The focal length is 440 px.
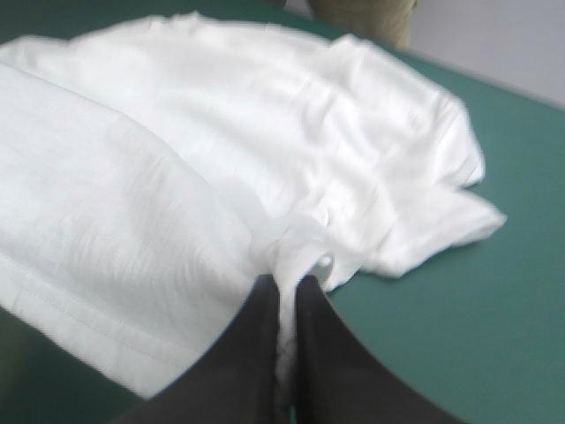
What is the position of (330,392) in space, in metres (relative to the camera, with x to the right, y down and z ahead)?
(0.007, 0.031, 0.067)

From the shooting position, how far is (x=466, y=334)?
1.052 ft

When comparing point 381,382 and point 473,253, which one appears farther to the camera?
point 473,253

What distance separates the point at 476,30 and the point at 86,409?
5.031ft

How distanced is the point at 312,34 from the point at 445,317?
31.2cm

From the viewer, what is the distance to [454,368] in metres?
0.310

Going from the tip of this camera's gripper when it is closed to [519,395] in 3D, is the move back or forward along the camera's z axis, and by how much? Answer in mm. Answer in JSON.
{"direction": "forward", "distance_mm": 179}

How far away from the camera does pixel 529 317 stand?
0.326 meters

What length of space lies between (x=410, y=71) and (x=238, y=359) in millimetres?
411

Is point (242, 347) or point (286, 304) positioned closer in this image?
point (242, 347)

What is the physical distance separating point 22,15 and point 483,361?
56.4 centimetres

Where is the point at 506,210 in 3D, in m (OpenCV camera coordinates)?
(0.188, 0.016, 0.367)

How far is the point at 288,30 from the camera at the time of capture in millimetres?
474

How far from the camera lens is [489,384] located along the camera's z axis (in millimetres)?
304

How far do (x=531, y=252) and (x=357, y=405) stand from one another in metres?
0.343

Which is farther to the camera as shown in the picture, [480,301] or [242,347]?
[480,301]

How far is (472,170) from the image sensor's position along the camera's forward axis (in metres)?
0.373

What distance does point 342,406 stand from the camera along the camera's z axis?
6.3cm

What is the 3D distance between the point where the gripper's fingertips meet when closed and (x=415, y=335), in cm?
23.3

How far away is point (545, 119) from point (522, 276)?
0.161 metres

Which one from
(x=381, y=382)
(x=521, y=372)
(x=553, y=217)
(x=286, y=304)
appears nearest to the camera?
(x=381, y=382)

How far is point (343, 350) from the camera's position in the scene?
0.268ft

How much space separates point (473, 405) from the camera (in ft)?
0.980

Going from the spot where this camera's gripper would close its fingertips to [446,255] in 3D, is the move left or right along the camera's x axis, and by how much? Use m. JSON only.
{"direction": "right", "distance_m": 0.130}

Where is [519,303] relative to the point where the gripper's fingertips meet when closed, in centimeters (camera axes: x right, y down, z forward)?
(17.7, 5.2, 20.9)

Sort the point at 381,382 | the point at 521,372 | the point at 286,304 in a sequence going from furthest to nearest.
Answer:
the point at 521,372 > the point at 286,304 > the point at 381,382

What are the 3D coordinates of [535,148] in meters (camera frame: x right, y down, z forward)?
(0.228, -0.039, 0.396)
